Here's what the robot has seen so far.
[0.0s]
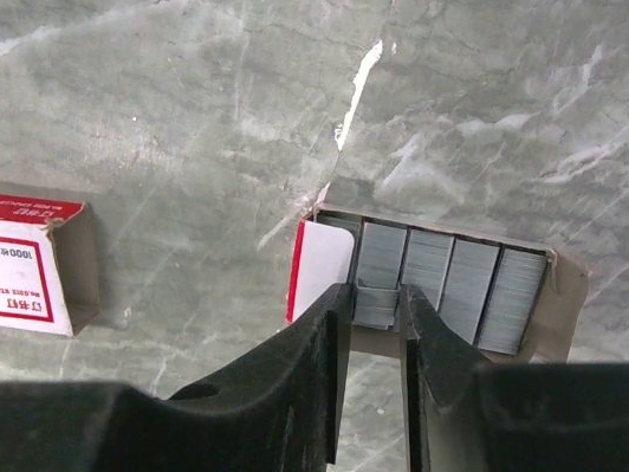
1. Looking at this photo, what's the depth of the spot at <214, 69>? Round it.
14 centimeters.
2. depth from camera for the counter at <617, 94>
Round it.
12 centimeters.
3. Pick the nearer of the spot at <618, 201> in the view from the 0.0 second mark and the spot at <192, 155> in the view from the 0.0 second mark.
The spot at <618, 201> in the view from the 0.0 second mark.
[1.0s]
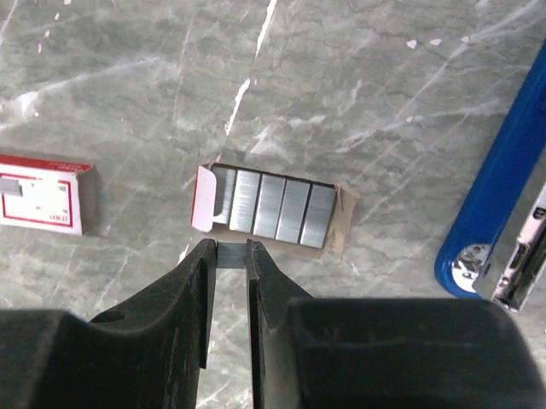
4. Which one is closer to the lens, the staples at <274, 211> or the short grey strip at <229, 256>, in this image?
The short grey strip.
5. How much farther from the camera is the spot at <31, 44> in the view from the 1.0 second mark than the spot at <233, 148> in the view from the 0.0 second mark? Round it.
4 centimeters.
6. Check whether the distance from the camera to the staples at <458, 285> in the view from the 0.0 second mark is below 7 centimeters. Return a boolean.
False
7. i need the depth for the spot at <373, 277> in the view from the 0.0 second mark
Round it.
15 centimeters.
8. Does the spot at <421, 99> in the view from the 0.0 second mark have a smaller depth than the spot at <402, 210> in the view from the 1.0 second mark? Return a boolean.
True
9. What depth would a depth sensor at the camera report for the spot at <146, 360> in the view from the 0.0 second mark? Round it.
19 centimeters.
